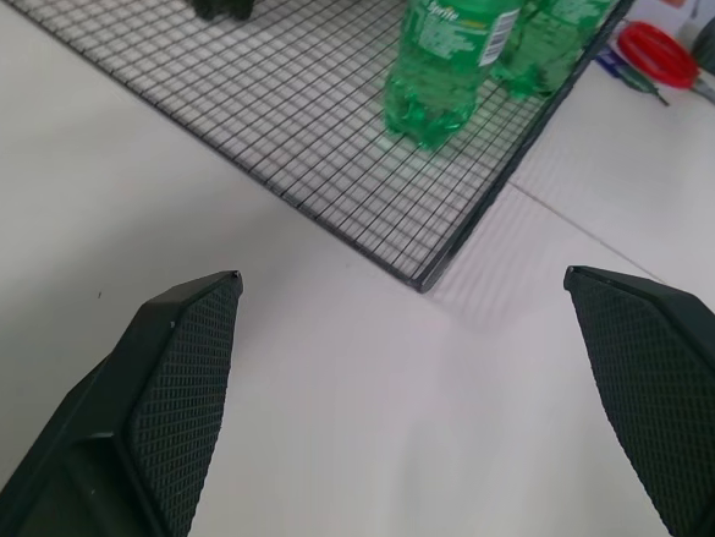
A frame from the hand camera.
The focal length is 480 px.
**From this vantage point, how far off is point [342, 186]? Give it in cm.**
29.8 cm

**I'm trying to tell which is farther from the camera, point [160, 81] or point [710, 349].**
point [160, 81]

**Does point [171, 72] fall at a range of less than 15 cm from the camera?**
no

**Range to point [714, 388]? Give it in cm.**
6.1 cm

**Could you work out the distance between point [714, 388] and point [342, 186]? Give it in cm.**
25.2 cm

**Point [579, 176] farther than point [218, 343] by? Give it in cm.**
26.8 cm

**What distance separates point [160, 81] from point [171, 72]? Give it in cm.**
1.2 cm

